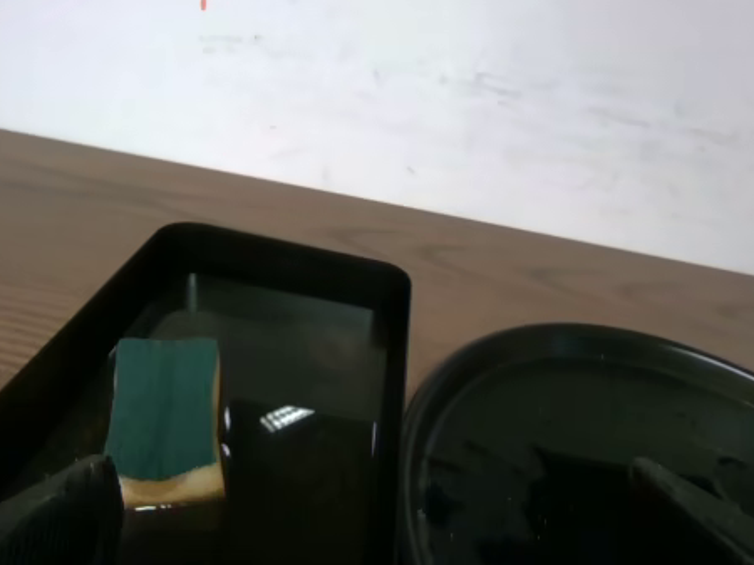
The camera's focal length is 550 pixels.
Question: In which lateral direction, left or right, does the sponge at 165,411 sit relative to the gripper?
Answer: left

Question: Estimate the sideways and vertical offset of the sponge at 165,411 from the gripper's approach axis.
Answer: 99 mm to the left / 97 mm down

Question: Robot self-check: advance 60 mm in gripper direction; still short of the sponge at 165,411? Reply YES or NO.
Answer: YES

